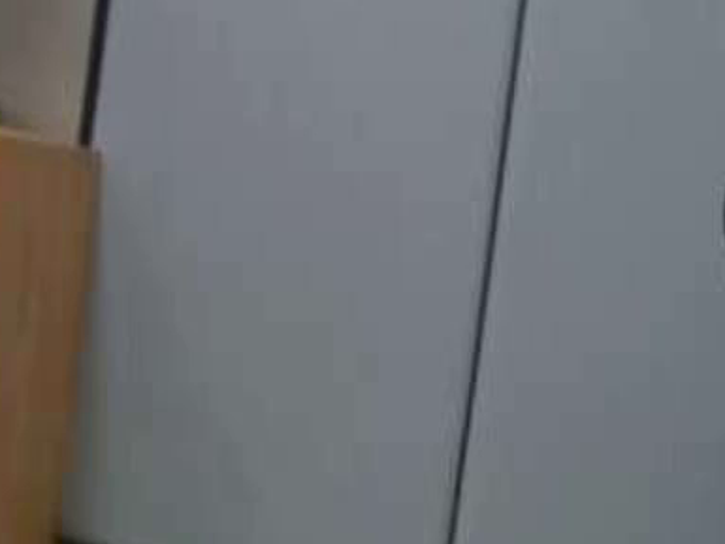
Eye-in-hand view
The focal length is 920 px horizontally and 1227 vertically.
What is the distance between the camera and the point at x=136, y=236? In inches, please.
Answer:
Seen from the camera, the point at x=136, y=236 lies at a depth of 50 in.
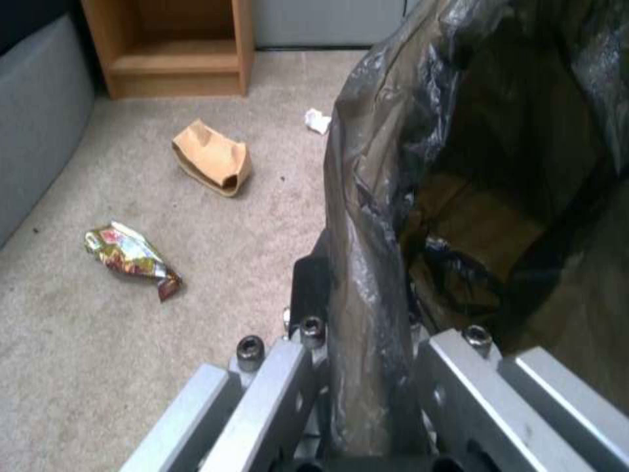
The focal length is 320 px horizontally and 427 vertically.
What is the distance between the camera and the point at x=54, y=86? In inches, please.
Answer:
Seen from the camera, the point at x=54, y=86 lies at a depth of 27 in.
